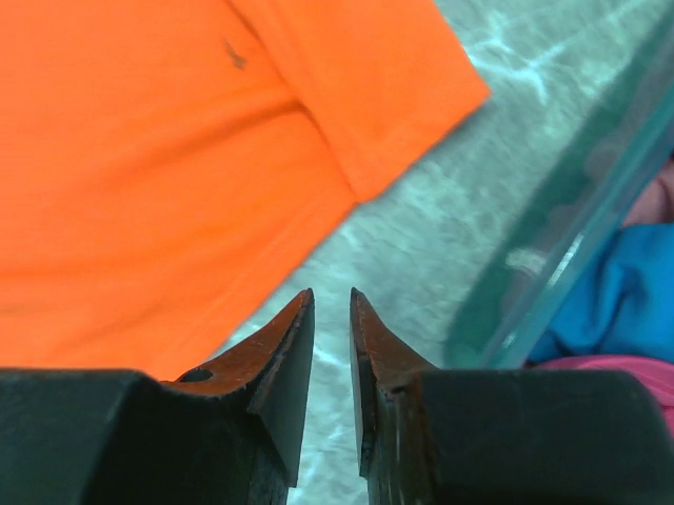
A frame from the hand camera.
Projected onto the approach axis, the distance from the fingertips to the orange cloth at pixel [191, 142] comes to 8.1 cm.
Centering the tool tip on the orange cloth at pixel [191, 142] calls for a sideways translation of 6.8 cm left.
